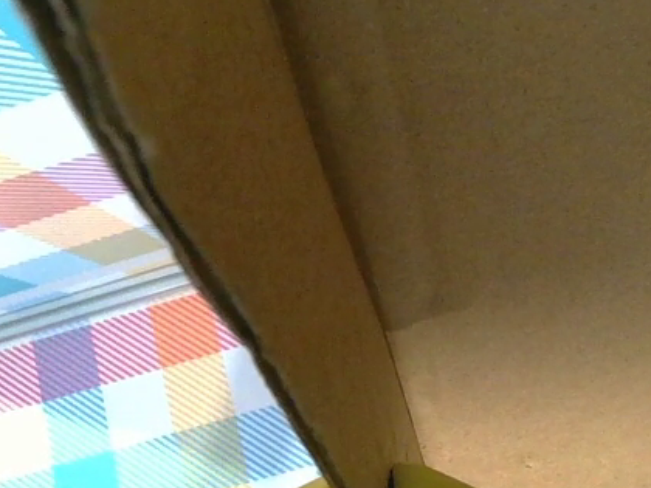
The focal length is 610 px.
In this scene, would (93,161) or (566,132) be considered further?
(93,161)

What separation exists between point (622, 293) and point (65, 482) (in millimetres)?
864

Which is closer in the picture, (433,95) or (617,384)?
(433,95)

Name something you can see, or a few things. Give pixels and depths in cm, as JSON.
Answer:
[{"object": "paper box", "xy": [631, 205], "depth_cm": 10.5}]

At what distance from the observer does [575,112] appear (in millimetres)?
92

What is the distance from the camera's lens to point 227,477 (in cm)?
78.2

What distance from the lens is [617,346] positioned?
0.422 ft

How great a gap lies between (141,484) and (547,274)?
803 millimetres

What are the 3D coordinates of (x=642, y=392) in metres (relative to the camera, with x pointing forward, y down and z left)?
(0.141, 0.036, -0.077)

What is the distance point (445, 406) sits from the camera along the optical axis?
0.14m

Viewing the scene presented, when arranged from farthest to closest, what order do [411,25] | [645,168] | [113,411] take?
1. [113,411]
2. [645,168]
3. [411,25]

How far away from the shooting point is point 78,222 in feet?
2.10

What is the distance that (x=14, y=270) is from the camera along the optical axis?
0.72 m

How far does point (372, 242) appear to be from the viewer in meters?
0.10

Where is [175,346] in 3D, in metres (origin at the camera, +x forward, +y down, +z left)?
(0.836, 0.139, 0.200)

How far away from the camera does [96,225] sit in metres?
0.66

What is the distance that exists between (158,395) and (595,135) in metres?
0.81
